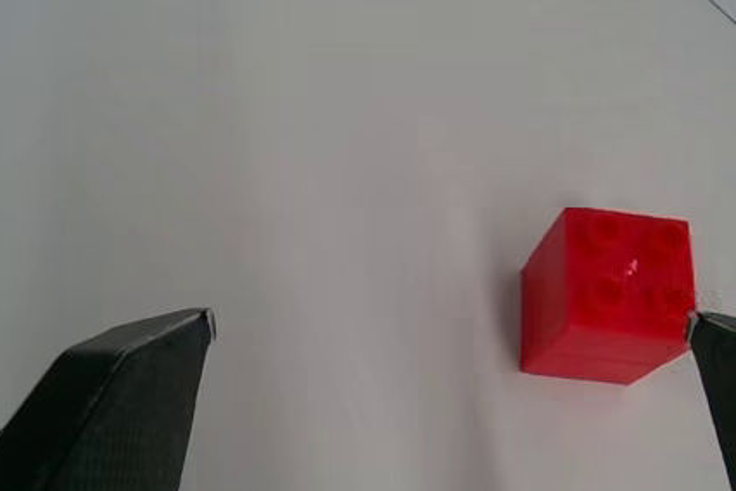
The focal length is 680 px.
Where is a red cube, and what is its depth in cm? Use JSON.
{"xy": [609, 296], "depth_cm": 14.8}
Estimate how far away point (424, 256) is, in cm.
18.7
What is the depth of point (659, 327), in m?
0.15
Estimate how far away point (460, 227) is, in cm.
19.3
